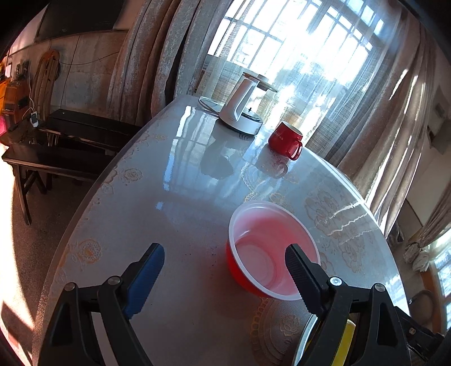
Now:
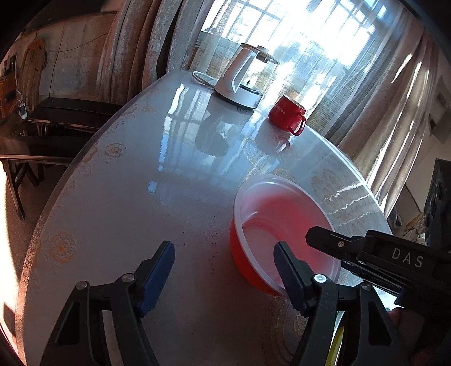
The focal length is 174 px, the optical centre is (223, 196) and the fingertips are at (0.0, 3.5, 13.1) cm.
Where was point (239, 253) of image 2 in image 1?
[233, 264]
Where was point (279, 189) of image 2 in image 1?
[269, 213]
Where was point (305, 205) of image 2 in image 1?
[292, 226]
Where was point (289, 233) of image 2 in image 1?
[278, 250]
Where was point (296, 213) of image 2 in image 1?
[284, 233]
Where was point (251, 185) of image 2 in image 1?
[244, 209]
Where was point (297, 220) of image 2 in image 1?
[285, 239]
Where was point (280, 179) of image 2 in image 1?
[271, 204]
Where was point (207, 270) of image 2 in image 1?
[207, 276]
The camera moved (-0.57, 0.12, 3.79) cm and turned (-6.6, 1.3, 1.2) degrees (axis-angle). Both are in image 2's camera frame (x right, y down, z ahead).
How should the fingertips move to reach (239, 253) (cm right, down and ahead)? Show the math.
In image 1: (233, 264)
Lens distortion: too large to triangulate
Depth ~ 11.0 cm
Right of the camera ~ 1.0 cm
Down from the camera ~ 3.8 cm
Offset = (right, down, depth) - fingertips = (1.0, 3.8, 11.0) - (0.0, 3.5, 13.1) = (1.0, 0.3, -2.1) cm
Between the fingers? yes
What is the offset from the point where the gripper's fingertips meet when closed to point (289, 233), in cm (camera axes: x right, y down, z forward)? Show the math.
In image 1: (278, 250)
Lens distortion: small
Without the rotation = (278, 250) rotated by (6.6, -1.3, -1.2) degrees = (273, 227)
Parallax in x = 273 - 289 = -16 px
Pixels from centre = 273 - 223 = 50 px
Depth = (focal length * move right - pixels from centre * move ahead) / parallax = (174 * (-0.57) - 50 * 3.79) / (-16) = (-99.18 - 189.5) / (-16) = -288.68 / (-16) = 18.0 cm
Right of the camera ~ 7.3 cm
Down from the camera ~ 4.2 cm
Offset = (right, down, depth) - fingertips = (7.3, 4.2, 18.0) - (0.0, 3.5, 13.1) = (7.3, 0.7, 4.9) cm
Between the fingers? no
